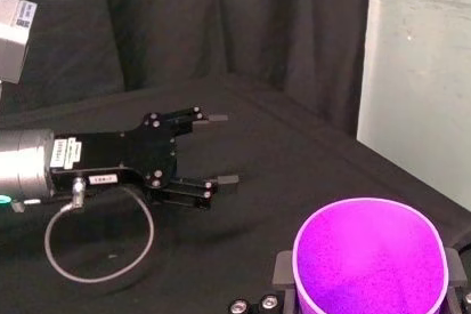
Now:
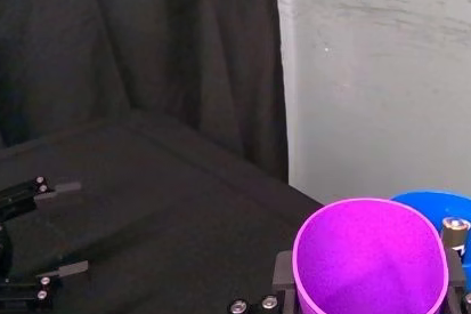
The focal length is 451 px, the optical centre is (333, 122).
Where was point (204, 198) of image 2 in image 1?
[301, 153]
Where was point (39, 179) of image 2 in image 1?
[195, 109]
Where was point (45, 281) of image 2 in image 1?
[207, 185]
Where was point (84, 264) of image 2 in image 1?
[235, 177]
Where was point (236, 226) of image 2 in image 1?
[331, 179]
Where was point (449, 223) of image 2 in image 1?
out of view
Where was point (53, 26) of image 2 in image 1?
out of view
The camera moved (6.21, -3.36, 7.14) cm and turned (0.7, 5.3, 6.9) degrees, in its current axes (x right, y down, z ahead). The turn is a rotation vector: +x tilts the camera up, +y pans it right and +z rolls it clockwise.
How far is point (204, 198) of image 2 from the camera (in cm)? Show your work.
Same point in image 1: (301, 153)
Lens distortion: small
Without the rotation = (301, 153) rotated by (-0.7, -5.3, -6.9) degrees = (263, 165)
Disparity in x = 263 - 204 = 59 px
Pixels from centre = 263 - 333 = -70 px
Depth = (focal length · move right - pixels from centre · move ahead) / disparity = (451 · 6.21 - (-70) · 7.14) / 59 = (2800.71 - (-499.8)) / 59 = 3300.51 / 59 = 55.9 cm
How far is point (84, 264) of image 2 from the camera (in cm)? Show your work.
Same point in image 1: (235, 177)
Lens distortion: small
Without the rotation = (235, 177) rotated by (-0.7, -5.3, -6.9) degrees = (198, 198)
Disparity in x = 198 - 84 = 114 px
Pixels from centre = 198 - 333 = -135 px
Depth = (focal length · move right - pixels from centre · move ahead) / disparity = (451 · 6.21 - (-135) · 7.14) / 114 = (2800.71 - (-963.9)) / 114 = 3764.61 / 114 = 33.0 cm
